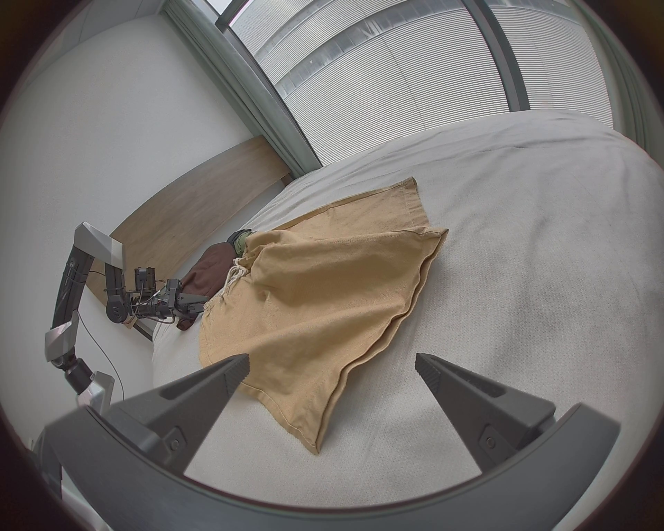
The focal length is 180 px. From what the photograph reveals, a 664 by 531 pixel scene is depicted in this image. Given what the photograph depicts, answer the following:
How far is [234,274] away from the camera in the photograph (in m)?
0.402

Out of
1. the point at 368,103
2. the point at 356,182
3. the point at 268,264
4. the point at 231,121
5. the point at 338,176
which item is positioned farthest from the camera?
the point at 231,121

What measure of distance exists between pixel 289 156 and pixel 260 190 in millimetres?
366

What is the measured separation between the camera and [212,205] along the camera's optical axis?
92.2 cm

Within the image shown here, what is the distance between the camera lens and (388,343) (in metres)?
0.133

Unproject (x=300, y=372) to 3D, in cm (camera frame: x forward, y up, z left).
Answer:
(16.1, -10.6, 3.1)

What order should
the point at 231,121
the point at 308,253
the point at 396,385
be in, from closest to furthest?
the point at 396,385, the point at 308,253, the point at 231,121

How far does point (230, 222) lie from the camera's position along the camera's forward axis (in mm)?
1012

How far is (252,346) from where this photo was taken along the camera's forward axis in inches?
6.81

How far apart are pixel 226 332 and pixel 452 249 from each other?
36.0 cm

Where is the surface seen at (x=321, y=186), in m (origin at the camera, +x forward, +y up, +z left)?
(0.690, 0.319, 0.041)

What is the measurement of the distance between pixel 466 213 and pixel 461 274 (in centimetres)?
10.6

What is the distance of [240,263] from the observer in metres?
0.403

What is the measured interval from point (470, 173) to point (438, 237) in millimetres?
223

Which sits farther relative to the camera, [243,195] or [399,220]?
[243,195]

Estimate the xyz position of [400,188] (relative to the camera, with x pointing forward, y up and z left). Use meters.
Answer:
(0.322, 0.151, -0.134)

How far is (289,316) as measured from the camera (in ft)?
0.751

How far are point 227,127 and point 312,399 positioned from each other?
1642 millimetres

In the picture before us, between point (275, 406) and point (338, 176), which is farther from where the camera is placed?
point (338, 176)

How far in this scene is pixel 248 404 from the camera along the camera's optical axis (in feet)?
0.529

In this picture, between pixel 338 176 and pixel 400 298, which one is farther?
pixel 338 176

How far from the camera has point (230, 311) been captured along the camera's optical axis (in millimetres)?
321

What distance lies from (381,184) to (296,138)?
3.582 ft
